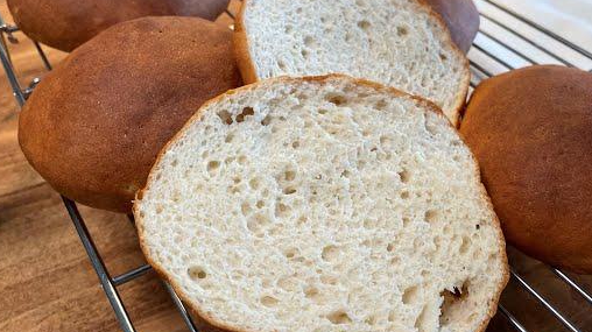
The camera's distance to the bread roll at x=326, y=223 comes out to 11.9 in.
